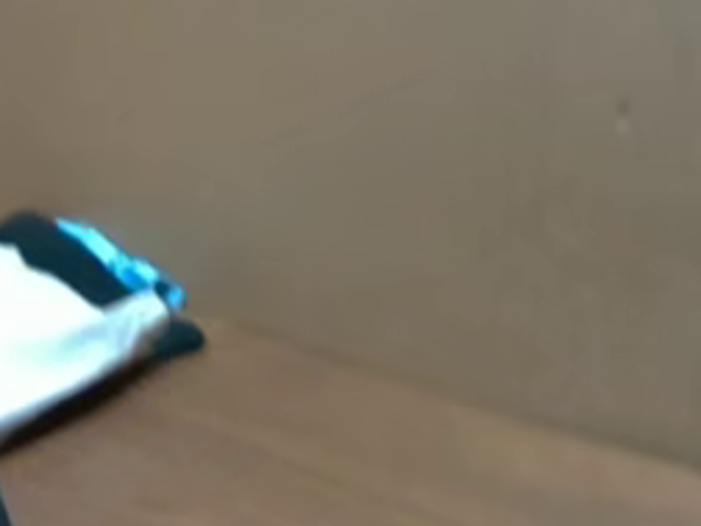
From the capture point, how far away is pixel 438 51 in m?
0.68

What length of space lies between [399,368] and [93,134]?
39.7 cm

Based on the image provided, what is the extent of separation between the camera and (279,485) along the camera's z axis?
2.015 feet

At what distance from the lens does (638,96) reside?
614 mm

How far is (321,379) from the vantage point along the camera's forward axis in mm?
768

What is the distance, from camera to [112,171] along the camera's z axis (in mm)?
918

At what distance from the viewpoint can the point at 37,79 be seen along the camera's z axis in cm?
94.9

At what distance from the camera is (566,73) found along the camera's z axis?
636 mm

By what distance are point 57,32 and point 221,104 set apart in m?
0.22

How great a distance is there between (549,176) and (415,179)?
0.373ft

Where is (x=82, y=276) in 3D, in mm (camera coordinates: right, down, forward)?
(-249, 11, 873)

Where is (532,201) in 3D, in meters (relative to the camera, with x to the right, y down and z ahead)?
(0.140, -0.047, 0.677)

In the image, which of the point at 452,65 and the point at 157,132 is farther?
the point at 157,132

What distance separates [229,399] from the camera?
2.387 ft

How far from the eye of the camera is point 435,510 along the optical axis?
0.59 meters

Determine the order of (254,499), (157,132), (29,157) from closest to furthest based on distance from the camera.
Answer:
(254,499) < (157,132) < (29,157)

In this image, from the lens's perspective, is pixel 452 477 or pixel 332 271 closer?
pixel 452 477

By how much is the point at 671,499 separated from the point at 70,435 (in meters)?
0.42

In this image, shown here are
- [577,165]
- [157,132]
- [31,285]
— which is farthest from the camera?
[157,132]

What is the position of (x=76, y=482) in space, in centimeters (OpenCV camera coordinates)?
(-17.4, 13.9, 60.8)

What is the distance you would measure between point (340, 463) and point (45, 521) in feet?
0.63

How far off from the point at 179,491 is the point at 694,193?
15.71 inches
